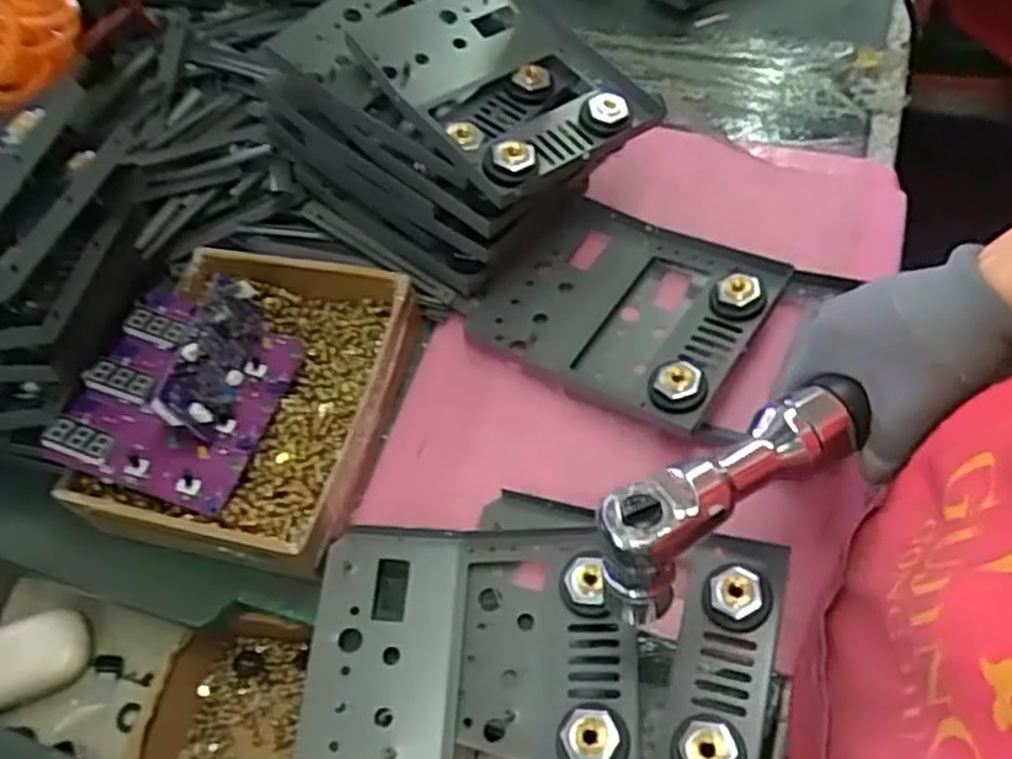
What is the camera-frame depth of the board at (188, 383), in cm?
56.1
